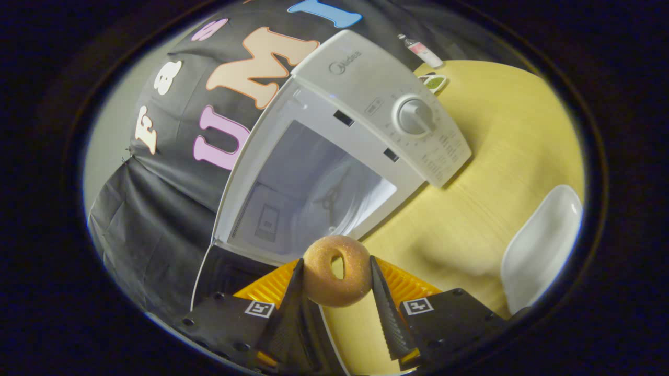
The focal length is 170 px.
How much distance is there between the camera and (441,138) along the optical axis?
0.504ft

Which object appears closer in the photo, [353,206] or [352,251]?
[352,251]

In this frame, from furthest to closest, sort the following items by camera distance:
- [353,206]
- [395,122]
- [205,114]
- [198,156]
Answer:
[198,156] → [205,114] → [353,206] → [395,122]

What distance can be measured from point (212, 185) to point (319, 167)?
1.913 feet

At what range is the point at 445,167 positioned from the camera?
0.591 ft

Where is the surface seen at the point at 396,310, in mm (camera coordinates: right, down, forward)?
(32, 70, 62)

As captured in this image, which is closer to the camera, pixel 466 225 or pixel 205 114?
pixel 466 225

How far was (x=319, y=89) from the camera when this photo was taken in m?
0.123

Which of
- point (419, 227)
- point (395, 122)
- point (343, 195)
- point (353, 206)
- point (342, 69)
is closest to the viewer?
point (342, 69)

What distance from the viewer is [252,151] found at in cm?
17.1

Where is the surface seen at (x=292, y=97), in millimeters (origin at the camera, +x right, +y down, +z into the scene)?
(-45, -111, 145)

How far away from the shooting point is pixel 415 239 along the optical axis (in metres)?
0.213

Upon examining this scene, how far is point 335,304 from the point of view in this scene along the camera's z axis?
0.333 feet

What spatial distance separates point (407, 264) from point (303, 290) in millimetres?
156

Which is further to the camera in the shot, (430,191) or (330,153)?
(330,153)

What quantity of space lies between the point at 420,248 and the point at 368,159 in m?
0.156

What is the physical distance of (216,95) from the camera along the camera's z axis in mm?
406

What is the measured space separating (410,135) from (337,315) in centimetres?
34.0

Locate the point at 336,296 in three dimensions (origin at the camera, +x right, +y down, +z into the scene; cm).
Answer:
(0.1, 8.9, 10.3)

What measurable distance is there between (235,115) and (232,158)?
0.673 ft

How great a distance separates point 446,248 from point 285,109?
0.265m

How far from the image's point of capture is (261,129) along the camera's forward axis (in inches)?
6.25

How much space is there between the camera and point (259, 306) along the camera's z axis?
6.1cm
